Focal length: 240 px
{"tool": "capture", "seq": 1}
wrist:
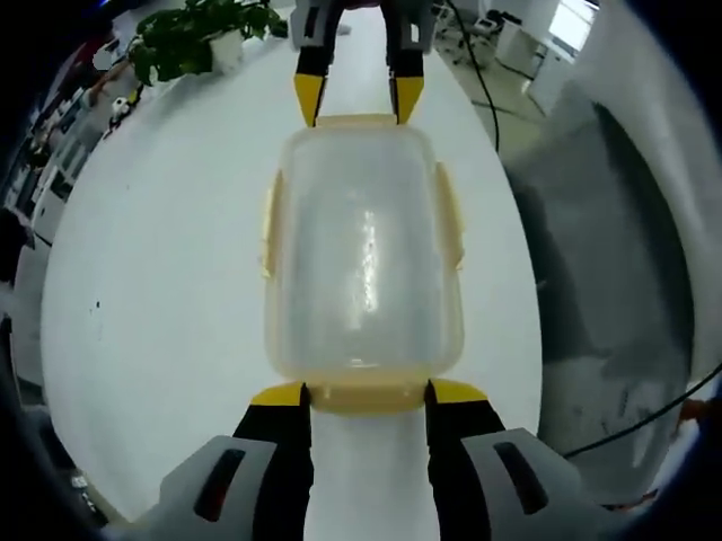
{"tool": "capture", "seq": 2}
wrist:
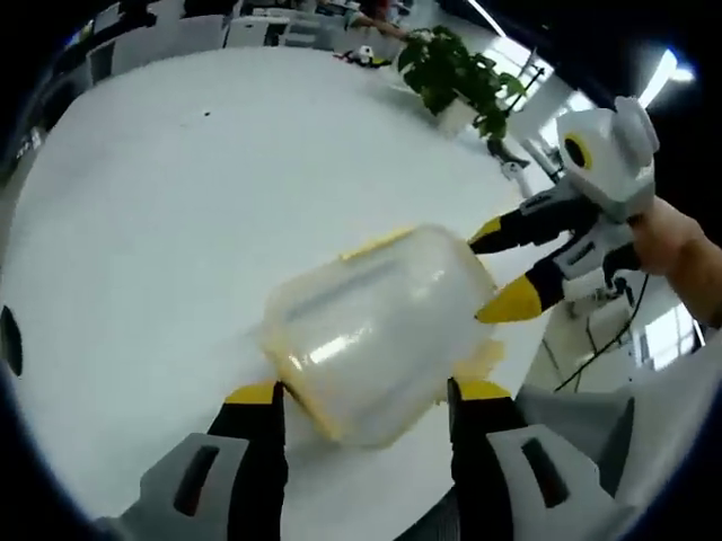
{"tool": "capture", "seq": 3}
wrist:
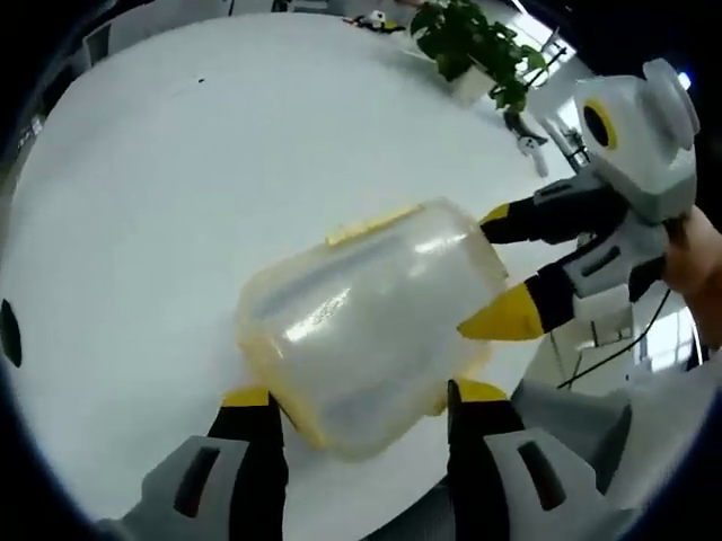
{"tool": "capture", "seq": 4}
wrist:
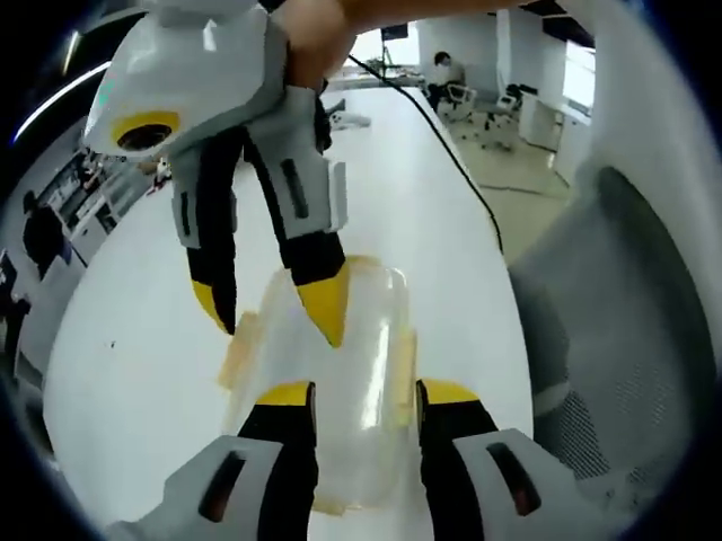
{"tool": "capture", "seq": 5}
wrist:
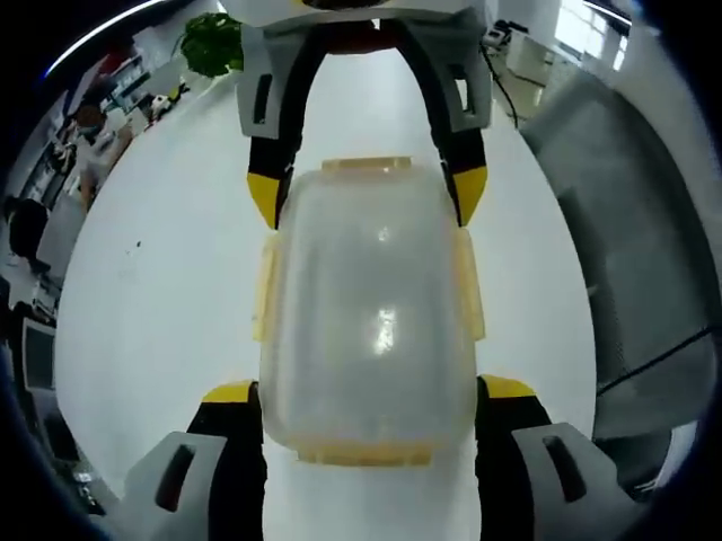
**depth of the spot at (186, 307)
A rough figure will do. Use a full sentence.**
In camera coordinates, the spot at (186, 307) has a depth of 0.20 m.

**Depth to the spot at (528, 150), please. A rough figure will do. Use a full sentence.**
The photo places the spot at (528, 150) at a depth of 0.26 m.

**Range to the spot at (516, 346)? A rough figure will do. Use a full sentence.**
In camera coordinates, the spot at (516, 346) has a depth of 0.17 m.

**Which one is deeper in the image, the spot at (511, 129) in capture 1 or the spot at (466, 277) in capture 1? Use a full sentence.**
Between the spot at (511, 129) in capture 1 and the spot at (466, 277) in capture 1, the one that lies farther from the camera is the spot at (511, 129) in capture 1.

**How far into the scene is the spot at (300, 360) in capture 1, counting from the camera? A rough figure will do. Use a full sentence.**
Relative to the camera, the spot at (300, 360) in capture 1 sits at a depth of 0.17 m.

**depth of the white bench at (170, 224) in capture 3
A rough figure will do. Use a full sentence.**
The distance between the lens and the white bench at (170, 224) in capture 3 is 0.15 m.

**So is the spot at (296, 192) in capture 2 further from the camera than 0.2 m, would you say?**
Yes.

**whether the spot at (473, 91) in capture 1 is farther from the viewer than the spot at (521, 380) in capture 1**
Yes.

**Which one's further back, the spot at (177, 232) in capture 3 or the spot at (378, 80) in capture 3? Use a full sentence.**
Between the spot at (378, 80) in capture 3 and the spot at (177, 232) in capture 3, the one that lies farther from the camera is the spot at (378, 80) in capture 3.

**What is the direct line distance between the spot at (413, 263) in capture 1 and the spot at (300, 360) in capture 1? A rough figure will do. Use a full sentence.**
The spot at (413, 263) in capture 1 and the spot at (300, 360) in capture 1 sit about 0.12 m from each other.

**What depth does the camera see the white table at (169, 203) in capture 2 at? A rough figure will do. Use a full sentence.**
The range from the camera to the white table at (169, 203) in capture 2 is 0.18 m.

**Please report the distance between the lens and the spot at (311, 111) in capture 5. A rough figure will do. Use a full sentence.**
The estimated depth of the spot at (311, 111) in capture 5 from the camera is 0.31 m.

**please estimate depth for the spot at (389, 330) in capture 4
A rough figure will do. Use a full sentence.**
Looking through the camera, the spot at (389, 330) in capture 4 is about 0.22 m away.

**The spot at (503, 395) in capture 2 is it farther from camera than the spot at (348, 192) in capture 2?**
No.

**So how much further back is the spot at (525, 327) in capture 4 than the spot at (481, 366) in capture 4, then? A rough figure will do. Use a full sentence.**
With the spot at (481, 366) in capture 4 set to zero depth, the spot at (525, 327) in capture 4 sits at 0.04 m.

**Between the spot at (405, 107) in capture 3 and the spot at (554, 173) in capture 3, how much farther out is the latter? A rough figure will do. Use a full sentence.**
The offset in depth of the spot at (554, 173) in capture 3 relative to the spot at (405, 107) in capture 3 is 0.31 m.

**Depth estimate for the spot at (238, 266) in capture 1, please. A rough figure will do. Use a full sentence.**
The spot at (238, 266) in capture 1 has a depth from the camera of 0.21 m.

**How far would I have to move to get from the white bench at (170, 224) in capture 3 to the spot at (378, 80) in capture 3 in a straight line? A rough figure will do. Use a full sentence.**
Between the white bench at (170, 224) in capture 3 and the spot at (378, 80) in capture 3, the distance is 0.42 m.

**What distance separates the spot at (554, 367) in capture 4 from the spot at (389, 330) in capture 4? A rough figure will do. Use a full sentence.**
The spot at (554, 367) in capture 4 and the spot at (389, 330) in capture 4 sit about 0.19 m from each other.

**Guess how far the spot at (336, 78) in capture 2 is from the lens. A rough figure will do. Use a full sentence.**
The distance between the lens and the spot at (336, 78) in capture 2 is 0.50 m.

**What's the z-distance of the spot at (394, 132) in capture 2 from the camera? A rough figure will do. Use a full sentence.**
Seen from the camera, the spot at (394, 132) in capture 2 lies at a depth of 0.42 m.

